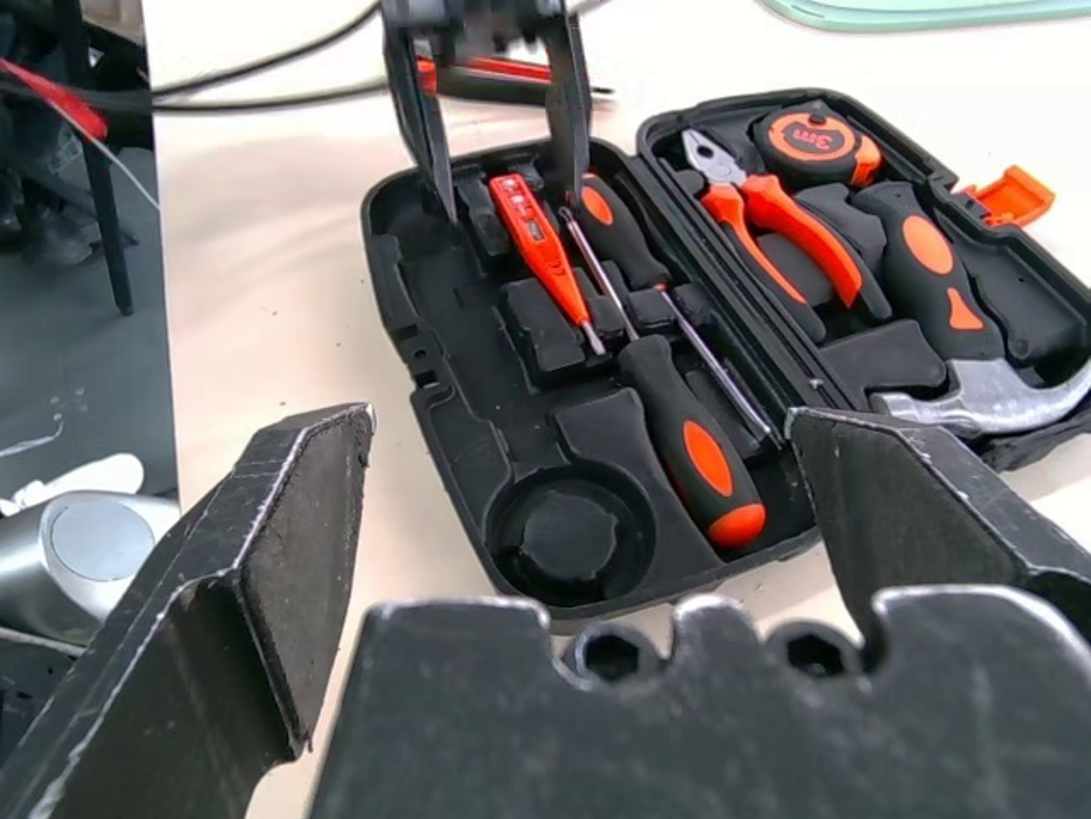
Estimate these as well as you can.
Determine the length of the screwdriver handle @ column 713, row 485. A rough figure will do.
Answer: From one end to the other, the screwdriver handle @ column 713, row 485 is roughly 9 cm.
I want to know how far the small orange latch is from the camera. A rough figure will do.
Answer: The small orange latch is at a depth of 34 cm.
Please compute the straight-line distance between the screwdriver handle @ column 713, row 485 and the small orange latch @ column 1016, row 197. A rough figure will do.
Answer: The segment joining the screwdriver handle @ column 713, row 485 and the small orange latch @ column 1016, row 197 has a length of 25 cm.
